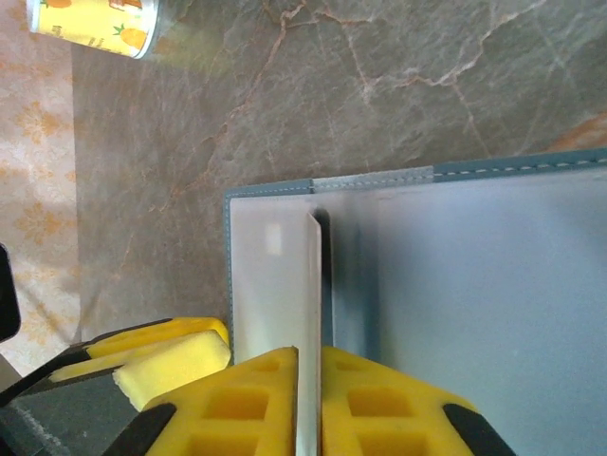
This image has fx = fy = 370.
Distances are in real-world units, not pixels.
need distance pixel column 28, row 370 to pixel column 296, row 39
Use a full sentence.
The distance of pixel column 28, row 370 from pixel column 296, row 39 is about 60.3 cm.

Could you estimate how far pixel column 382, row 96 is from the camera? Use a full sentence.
From the viewpoint of this photo, pixel column 382, row 96 is 10.4 cm away.

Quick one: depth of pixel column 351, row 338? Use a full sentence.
The depth at pixel column 351, row 338 is 10.8 cm.

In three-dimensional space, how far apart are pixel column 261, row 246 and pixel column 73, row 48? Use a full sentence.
Pixel column 73, row 48 lies at a distance from pixel column 261, row 246 of about 47.4 cm.

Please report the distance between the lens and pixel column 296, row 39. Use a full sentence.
The estimated depth of pixel column 296, row 39 from the camera is 13.2 cm.

